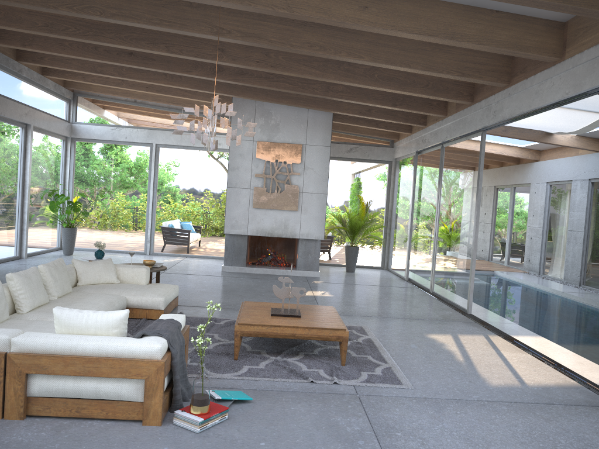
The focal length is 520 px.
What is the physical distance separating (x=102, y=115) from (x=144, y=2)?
6773mm

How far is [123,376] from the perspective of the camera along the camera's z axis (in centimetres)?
327

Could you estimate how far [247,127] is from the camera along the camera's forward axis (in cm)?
1044

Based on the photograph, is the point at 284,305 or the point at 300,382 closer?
the point at 300,382

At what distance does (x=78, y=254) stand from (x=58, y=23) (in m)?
5.89

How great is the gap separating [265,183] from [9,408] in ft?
24.9

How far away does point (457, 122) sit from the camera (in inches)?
330

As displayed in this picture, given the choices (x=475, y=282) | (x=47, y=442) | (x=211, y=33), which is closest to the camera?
(x=47, y=442)

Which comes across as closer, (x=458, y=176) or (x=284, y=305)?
(x=284, y=305)

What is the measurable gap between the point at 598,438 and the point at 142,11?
20.5 feet

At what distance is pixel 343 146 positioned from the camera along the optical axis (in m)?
12.6

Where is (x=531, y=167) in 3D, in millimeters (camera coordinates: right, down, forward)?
(6495, -1597, 14526)

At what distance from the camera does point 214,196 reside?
12602 millimetres

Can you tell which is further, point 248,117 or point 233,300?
point 248,117

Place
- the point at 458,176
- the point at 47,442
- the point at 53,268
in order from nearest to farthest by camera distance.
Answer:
1. the point at 47,442
2. the point at 53,268
3. the point at 458,176

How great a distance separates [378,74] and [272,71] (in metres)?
1.55

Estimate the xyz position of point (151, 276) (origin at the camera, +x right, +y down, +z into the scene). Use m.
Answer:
(-2.02, 0.71, 7.06)

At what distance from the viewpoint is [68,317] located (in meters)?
3.45

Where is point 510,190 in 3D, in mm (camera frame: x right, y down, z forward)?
(6420, -1024, 15792)

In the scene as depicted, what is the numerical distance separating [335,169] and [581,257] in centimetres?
604

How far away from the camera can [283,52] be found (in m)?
7.50

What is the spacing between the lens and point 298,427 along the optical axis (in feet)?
11.3

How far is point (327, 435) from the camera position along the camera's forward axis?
3.34 meters
